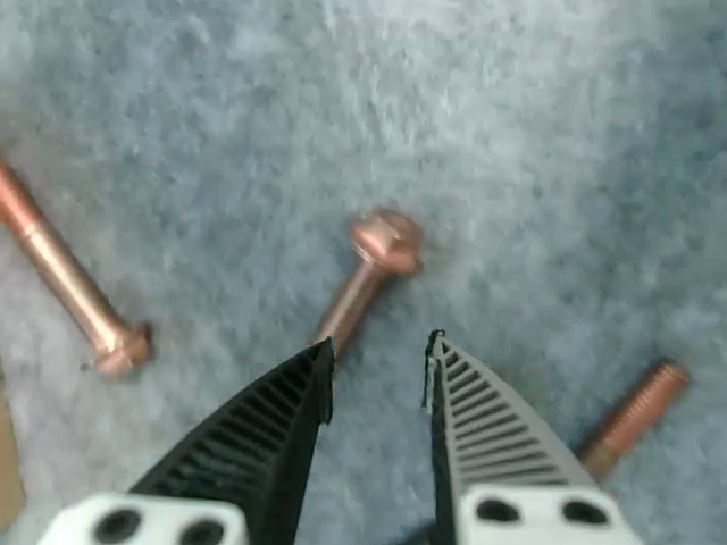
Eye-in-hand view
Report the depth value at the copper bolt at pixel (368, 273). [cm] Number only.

13.9

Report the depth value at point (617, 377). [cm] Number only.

14.5

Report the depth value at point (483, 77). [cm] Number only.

12.7

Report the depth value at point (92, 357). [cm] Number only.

16.6

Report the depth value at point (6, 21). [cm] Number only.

13.9

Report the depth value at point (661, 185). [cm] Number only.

12.8

